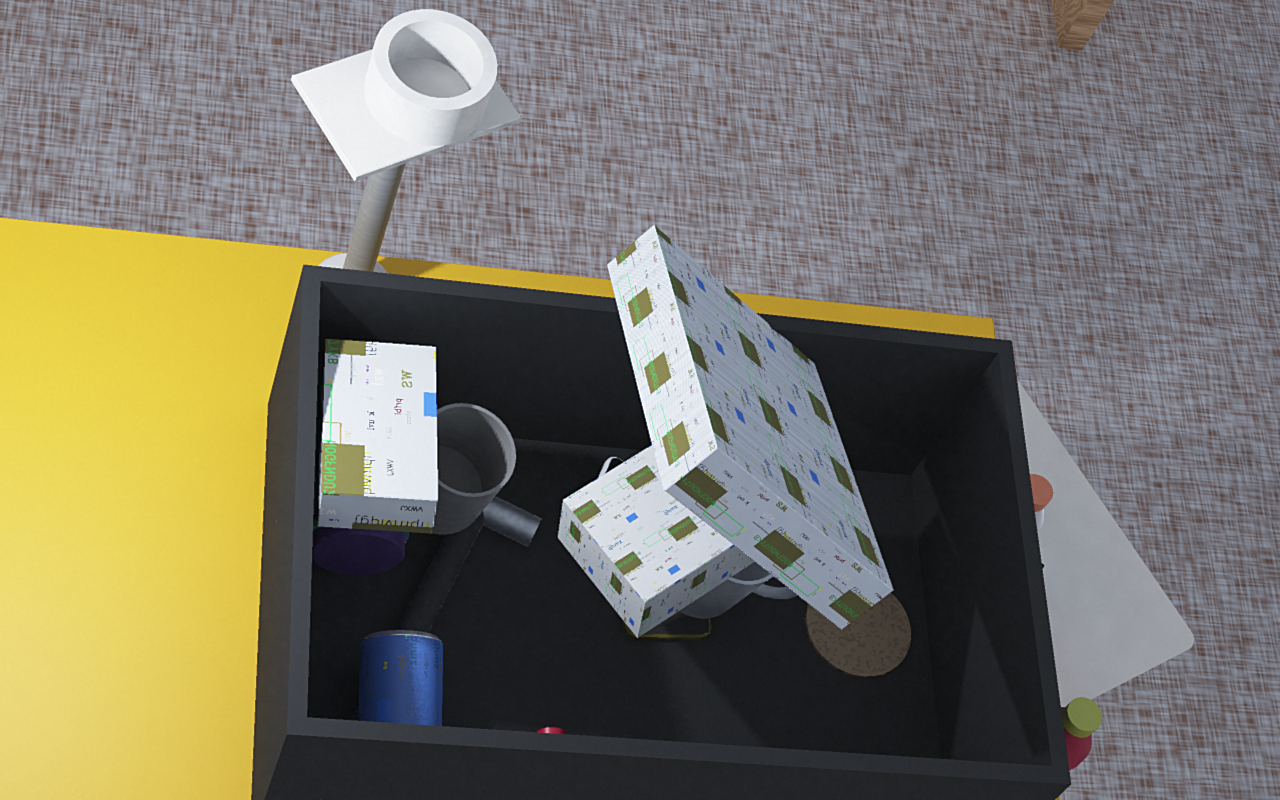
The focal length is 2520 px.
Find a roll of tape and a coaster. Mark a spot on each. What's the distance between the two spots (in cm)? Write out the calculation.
Roll of tape: at (436, 45), depth ~ 202.2 cm
Coaster: at (862, 639), depth ~ 219.5 cm
Difference across the image ~ 60.9 cm
Depth difference = 219.5 - 202.2 = 17.3 cm
Straight-line distance = sqrt(difference across the image**2 + depth difference**2) = sqrt(60.9**2 + 17.3**2) = 63.3 cm
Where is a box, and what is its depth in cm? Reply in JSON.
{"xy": [745, 430], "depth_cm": 184.5}
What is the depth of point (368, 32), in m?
3.376
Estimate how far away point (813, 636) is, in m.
2.184
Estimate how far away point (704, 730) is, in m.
2.117
